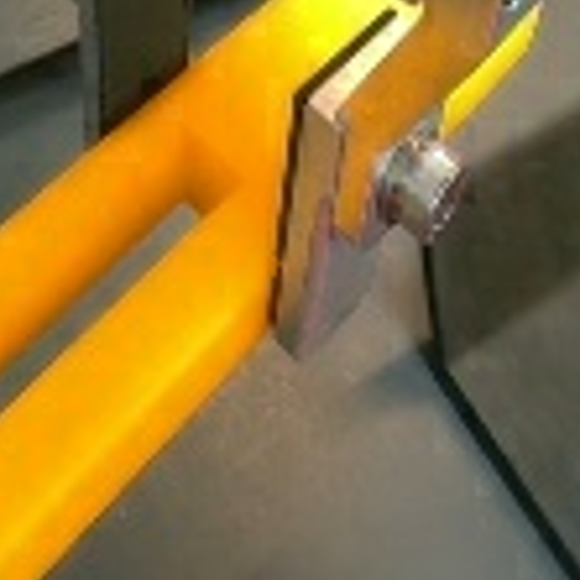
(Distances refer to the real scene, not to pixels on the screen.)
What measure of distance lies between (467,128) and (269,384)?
125mm

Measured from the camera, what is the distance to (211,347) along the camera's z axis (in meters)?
0.12

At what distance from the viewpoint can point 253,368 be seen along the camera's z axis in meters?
0.26

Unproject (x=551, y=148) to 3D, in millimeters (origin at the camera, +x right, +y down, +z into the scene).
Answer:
(81, -33, 276)

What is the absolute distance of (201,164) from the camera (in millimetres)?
145

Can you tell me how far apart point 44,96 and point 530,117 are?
0.613ft

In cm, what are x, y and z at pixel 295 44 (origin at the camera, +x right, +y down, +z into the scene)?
(0.0, -3.4, 15.7)

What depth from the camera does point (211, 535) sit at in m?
0.23

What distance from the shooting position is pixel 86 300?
0.26 metres

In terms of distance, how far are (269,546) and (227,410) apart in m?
0.04

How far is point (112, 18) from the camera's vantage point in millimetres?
135

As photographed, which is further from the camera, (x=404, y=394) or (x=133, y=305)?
(x=404, y=394)

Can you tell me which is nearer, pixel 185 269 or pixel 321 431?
pixel 185 269

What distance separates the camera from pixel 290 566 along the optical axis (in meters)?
0.23

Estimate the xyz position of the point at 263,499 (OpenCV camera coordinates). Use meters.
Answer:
(-0.008, 0.045, 0.234)

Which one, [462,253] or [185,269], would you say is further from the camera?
[462,253]

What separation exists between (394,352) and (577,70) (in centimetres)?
14.7

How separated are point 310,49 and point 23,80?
0.563 feet

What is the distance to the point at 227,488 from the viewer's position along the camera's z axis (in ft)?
0.76

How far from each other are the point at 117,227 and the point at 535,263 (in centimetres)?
17.7

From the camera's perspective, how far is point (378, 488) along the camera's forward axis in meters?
0.24

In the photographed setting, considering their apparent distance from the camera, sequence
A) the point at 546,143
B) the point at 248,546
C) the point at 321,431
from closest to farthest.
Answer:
the point at 248,546 < the point at 321,431 < the point at 546,143

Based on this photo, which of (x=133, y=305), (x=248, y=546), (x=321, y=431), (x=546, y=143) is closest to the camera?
(x=133, y=305)
